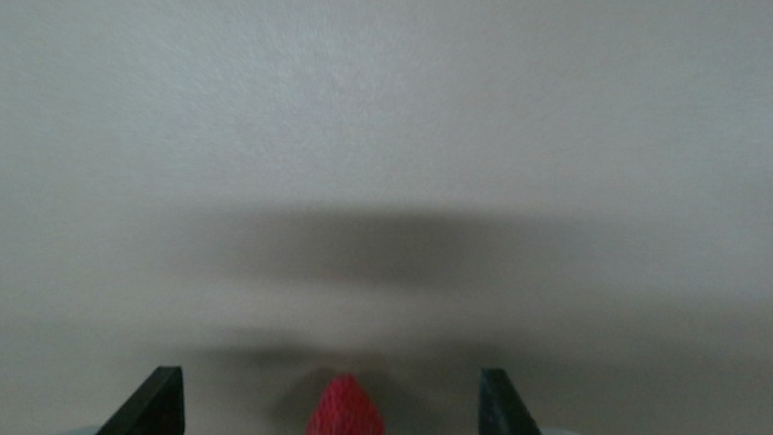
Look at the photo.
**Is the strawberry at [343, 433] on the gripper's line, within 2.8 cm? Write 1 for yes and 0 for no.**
0

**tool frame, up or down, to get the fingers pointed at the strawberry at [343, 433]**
down

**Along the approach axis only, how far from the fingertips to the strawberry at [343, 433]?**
35 mm

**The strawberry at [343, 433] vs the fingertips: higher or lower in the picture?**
lower

